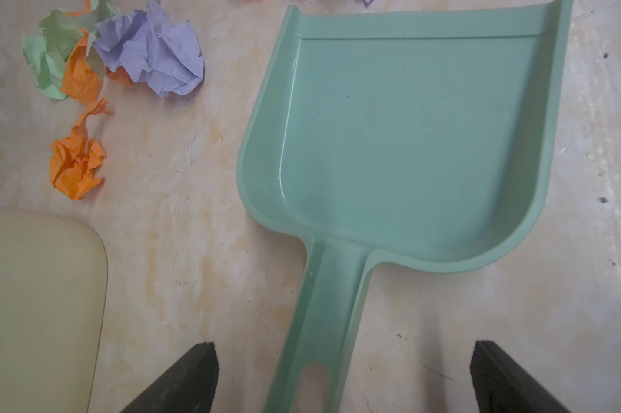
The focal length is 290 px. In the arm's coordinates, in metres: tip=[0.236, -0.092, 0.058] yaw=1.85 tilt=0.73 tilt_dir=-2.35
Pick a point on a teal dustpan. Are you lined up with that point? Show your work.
Teal dustpan: pixel (398, 145)
Going straight down, the gripper lands at: (382, 323)
Offset right in the picture ~ 0.012 m
Offset up in the picture ~ 0.084 m
Picture right, in the arm's axes = (cos(yaw), sin(yaw)) = (cos(1.85), sin(1.85)) = (-0.276, 0.961)
Picture up, in the arm's axes = (-sin(yaw), cos(yaw)) = (-0.961, -0.276)
Move = offset right * picture right + offset up * picture up = 0.012 * (-0.276, 0.961) + 0.084 * (-0.961, -0.276) = (-0.084, -0.012) m
Target = tip + move = (0.236, -0.092) + (-0.084, -0.012) = (0.152, -0.104) m
Length of the move = sqrt((-0.084)**2 + (-0.012)**2) = 0.085 m
Lined up (within 0.02 m)? 0.085 >= 0.02, so no
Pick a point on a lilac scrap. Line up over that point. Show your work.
Lilac scrap: pixel (141, 43)
Going straight down, the gripper lands at: (382, 323)
Offset right in the picture ~ -0.169 m
Offset up in the picture ~ 0.173 m
Picture right, in the arm's axes = (cos(yaw), sin(yaw)) = (cos(1.85), sin(1.85)) = (-0.276, 0.961)
Picture up, in the arm's axes = (-sin(yaw), cos(yaw)) = (-0.961, -0.276)
Move = offset right * picture right + offset up * picture up = -0.169 * (-0.276, 0.961) + 0.173 * (-0.961, -0.276) = (-0.120, -0.210) m
Target = tip + move = (0.236, -0.092) + (-0.120, -0.210) = (0.116, -0.302) m
Length of the move = sqrt((-0.120)**2 + (-0.210)**2) = 0.242 m
Already lined up (within 0.02 m)? 0.242 >= 0.02, so no
